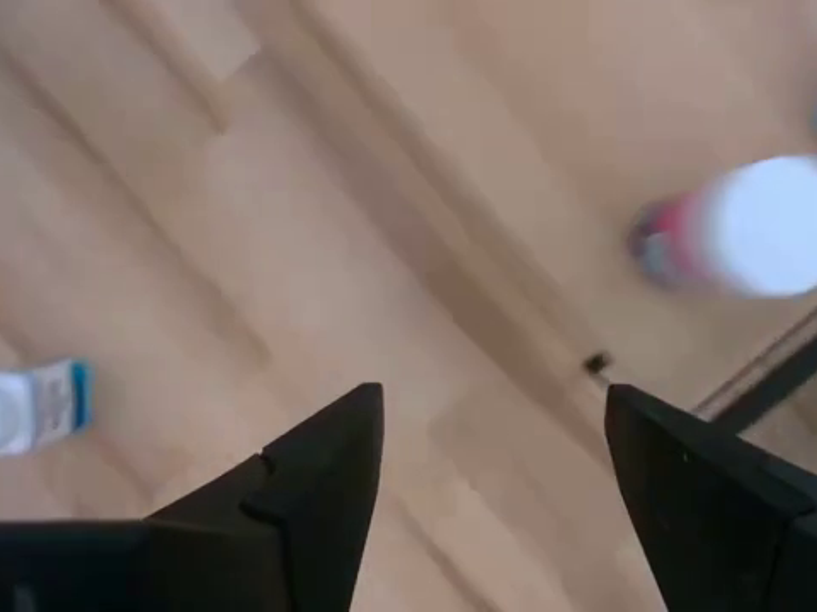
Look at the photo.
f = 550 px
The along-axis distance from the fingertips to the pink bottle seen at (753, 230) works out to 0.051m.
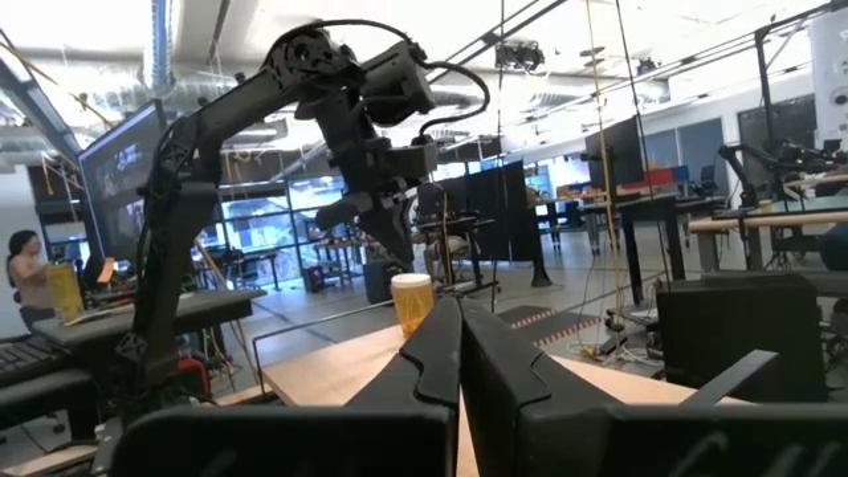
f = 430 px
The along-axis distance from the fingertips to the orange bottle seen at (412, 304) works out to 0.333m.
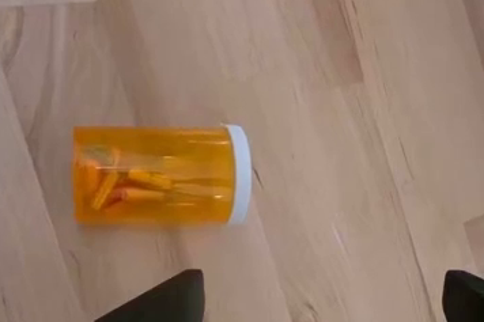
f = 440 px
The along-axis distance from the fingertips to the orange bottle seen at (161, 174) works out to 0.078m.
